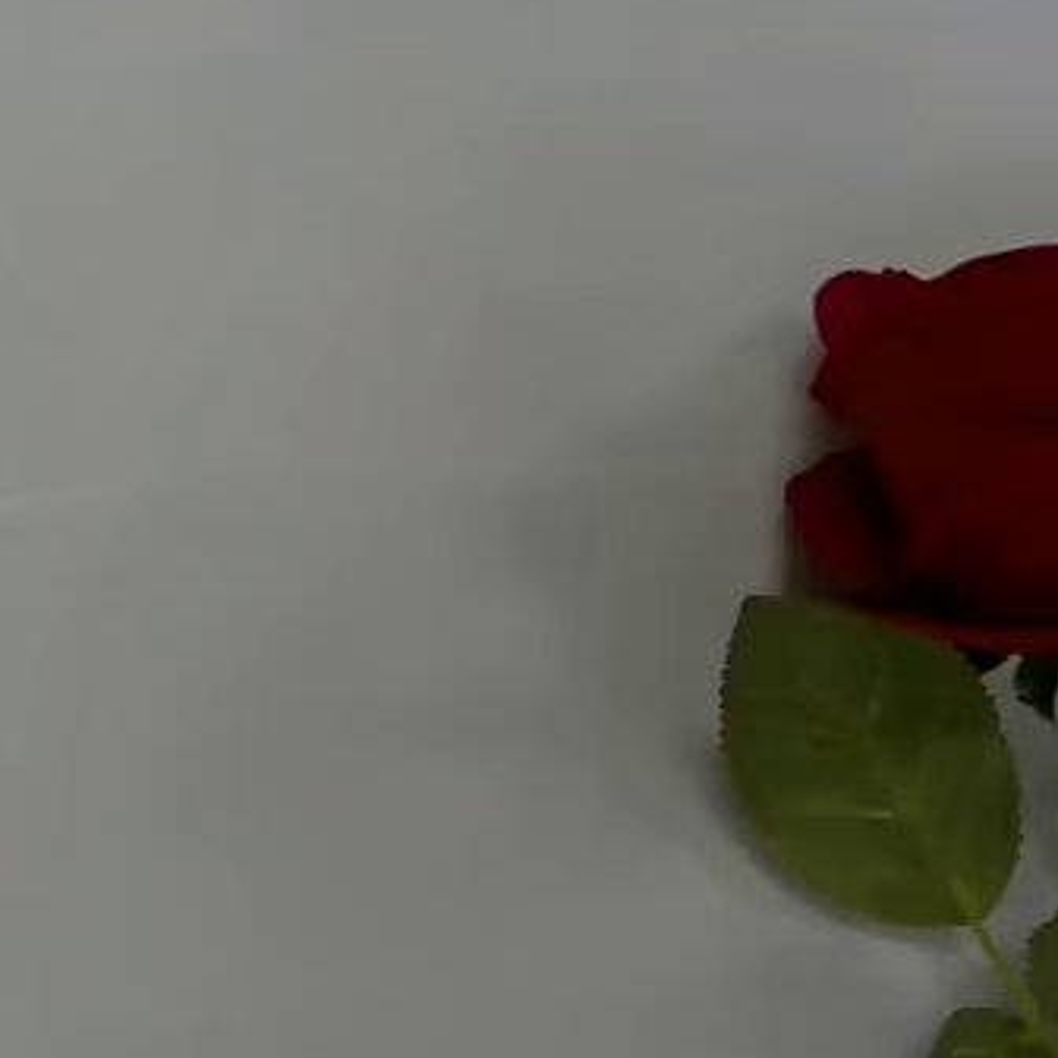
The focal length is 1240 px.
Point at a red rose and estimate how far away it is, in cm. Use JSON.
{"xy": [1028, 451], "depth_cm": 17.2}
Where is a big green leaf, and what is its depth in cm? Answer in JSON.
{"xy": [864, 766], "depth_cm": 20.0}
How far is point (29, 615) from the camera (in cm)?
19.3
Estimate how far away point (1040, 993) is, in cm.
20.5
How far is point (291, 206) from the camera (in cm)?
21.0
